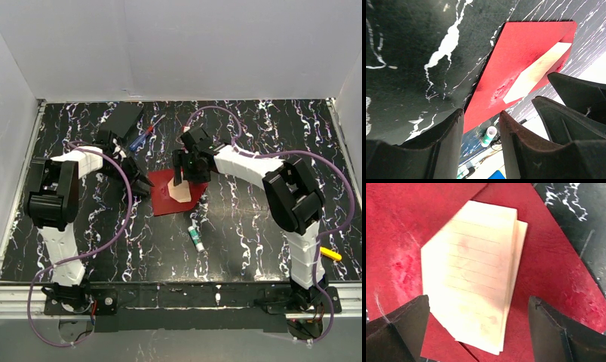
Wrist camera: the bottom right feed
To pick up the letter at (473, 276), how wide is it across?
A: 25 mm
B: 68 mm
C: 113 mm
D: 41 mm
Answer: B
i need the depth for the letter at (473, 276)
A: 165 mm
B: 1653 mm
C: 355 mm
D: 766 mm
Answer: A
Now find how far the letter at (473, 276) is from the red envelope at (387, 204).
A: 233 mm
B: 135 mm
C: 402 mm
D: 78 mm
Answer: D
